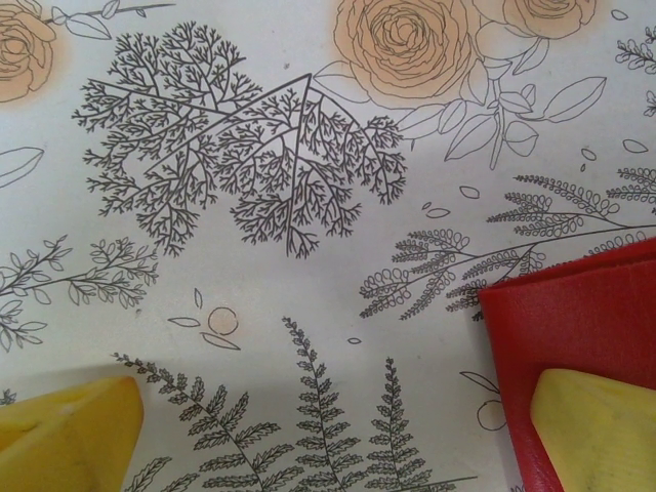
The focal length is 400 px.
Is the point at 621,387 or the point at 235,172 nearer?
the point at 621,387

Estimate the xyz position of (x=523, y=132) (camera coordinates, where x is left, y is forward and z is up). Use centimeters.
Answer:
(-5.2, 10.7, 3.1)

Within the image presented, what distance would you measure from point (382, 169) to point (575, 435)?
0.07 meters

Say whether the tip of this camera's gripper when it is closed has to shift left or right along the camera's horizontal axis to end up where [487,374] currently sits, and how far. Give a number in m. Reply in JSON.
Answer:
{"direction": "right", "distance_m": 0.039}

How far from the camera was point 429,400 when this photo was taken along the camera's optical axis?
0.10 metres

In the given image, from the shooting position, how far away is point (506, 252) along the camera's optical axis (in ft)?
0.34

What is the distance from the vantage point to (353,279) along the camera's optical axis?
103 mm

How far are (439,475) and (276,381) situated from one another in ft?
0.16

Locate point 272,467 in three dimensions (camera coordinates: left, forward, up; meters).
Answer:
(0.015, 0.099, -0.055)

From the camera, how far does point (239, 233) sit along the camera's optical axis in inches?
4.03

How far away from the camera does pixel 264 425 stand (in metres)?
0.10

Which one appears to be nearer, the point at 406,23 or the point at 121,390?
the point at 121,390

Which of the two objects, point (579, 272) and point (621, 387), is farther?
point (579, 272)

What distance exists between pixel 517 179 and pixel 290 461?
9.4 centimetres

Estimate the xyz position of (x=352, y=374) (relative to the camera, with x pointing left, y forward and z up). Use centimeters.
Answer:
(-0.5, 10.1, -3.3)

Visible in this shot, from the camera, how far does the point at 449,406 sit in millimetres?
102

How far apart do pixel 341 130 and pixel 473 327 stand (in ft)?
0.20

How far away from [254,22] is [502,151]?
74 mm

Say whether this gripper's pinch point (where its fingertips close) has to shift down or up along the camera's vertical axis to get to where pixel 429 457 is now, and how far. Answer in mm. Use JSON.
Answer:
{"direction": "down", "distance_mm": 19}

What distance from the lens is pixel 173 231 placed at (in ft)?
0.33

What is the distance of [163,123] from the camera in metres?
0.10

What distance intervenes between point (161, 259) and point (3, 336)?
43 mm

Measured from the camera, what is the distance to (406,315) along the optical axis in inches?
4.05

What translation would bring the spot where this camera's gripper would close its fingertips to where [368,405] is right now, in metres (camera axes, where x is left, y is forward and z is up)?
(-0.008, 0.008, -0.006)

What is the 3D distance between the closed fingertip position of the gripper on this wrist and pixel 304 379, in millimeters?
11
